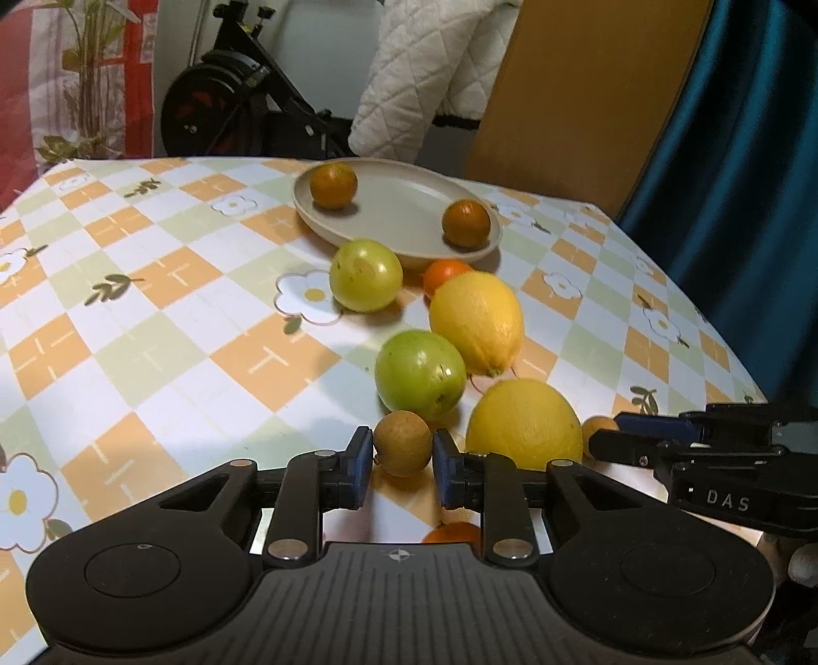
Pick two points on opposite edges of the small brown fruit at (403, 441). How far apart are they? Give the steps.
Real span: about 2.9 cm
Endpoints: (401, 409), (406, 478)
Span in the image = sqrt((406 - 401)^2 + (478 - 409)^2) = 69 px
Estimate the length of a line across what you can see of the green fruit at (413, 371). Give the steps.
Real span: about 4.7 cm
Endpoints: (375, 360), (465, 387)
Span in the image = sqrt((465 - 375)^2 + (387 - 360)^2) = 94 px
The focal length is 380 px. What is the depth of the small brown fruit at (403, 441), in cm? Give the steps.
Depth = focal length * real span / span in the image = 380 * 2.9 / 69 = 16.0 cm
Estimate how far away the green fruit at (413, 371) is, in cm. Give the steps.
Depth = focal length * real span / span in the image = 380 * 4.7 / 94 = 19.0 cm
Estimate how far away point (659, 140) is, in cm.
49.7
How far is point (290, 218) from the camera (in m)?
0.318
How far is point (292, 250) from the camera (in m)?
0.285
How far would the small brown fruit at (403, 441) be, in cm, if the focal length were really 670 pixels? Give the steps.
Depth = focal length * real span / span in the image = 670 * 2.9 / 69 = 28.2 cm
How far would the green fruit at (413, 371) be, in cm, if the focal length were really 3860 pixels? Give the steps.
Depth = focal length * real span / span in the image = 3860 * 4.7 / 94 = 193.0 cm
